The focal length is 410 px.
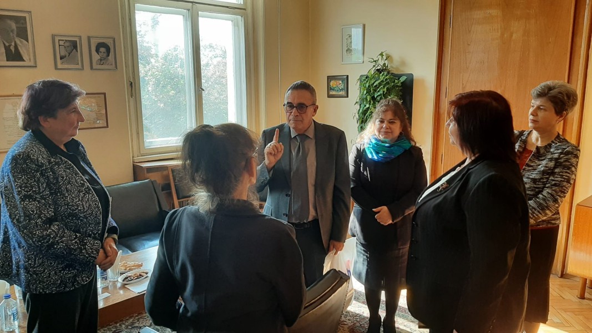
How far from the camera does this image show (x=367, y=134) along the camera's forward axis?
2.40 m

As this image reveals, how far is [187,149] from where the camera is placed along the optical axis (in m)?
1.15

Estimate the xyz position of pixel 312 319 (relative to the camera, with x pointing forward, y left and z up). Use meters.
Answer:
(1.48, -0.06, -0.55)

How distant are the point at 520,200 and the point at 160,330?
2.21m

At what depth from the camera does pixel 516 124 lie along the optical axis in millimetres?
3414

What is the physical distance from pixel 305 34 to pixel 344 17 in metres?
0.56

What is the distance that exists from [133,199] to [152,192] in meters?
0.19

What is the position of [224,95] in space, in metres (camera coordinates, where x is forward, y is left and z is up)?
(4.56, 0.78, 0.78)

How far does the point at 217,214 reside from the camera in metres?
1.13

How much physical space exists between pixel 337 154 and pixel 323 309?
2.84ft

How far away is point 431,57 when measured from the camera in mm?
3828

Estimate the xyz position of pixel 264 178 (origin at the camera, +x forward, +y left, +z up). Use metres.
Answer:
(2.08, 0.16, -0.06)

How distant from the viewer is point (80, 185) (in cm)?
162

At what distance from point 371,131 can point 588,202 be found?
171cm

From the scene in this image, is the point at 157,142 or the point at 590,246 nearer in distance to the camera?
the point at 590,246

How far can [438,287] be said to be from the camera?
1467 mm

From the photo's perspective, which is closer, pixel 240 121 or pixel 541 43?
pixel 541 43

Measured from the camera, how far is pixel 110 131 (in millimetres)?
3703

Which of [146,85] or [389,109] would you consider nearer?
[389,109]

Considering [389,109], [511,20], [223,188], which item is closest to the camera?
[223,188]

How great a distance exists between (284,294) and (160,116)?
337cm

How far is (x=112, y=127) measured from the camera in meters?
3.71

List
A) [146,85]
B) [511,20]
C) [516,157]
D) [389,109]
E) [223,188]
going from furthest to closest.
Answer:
1. [146,85]
2. [511,20]
3. [389,109]
4. [516,157]
5. [223,188]
